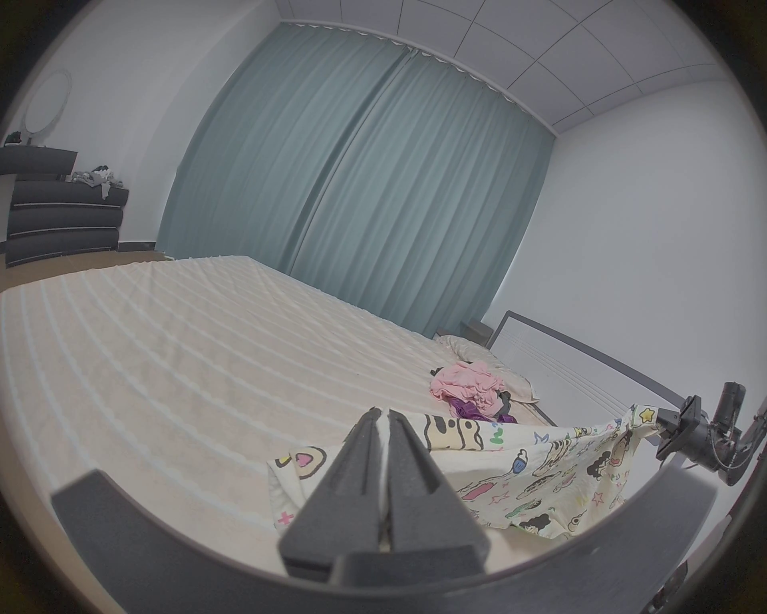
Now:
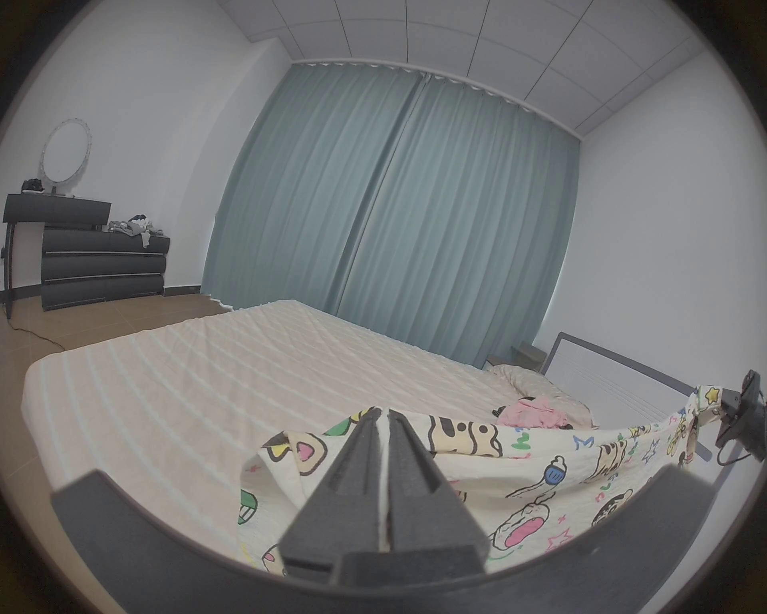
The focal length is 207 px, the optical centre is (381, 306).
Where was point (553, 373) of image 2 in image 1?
[498, 347]
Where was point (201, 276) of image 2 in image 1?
[157, 232]
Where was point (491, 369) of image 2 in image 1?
[437, 339]
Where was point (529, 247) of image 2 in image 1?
[486, 228]
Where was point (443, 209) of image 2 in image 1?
[406, 180]
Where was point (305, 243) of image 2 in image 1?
[264, 201]
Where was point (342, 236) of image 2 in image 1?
[302, 197]
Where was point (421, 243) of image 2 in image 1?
[380, 211]
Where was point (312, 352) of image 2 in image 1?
[255, 299]
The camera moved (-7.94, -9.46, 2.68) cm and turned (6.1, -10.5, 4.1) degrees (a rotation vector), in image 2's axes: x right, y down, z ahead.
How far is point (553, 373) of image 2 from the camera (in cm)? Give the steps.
Match in image 1: (498, 347)
Lens distortion: too large to triangulate
Estimated depth ~ 117.9 cm
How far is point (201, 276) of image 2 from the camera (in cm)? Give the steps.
Match in image 1: (157, 232)
Lens distortion: too large to triangulate
Estimated depth ~ 175.6 cm
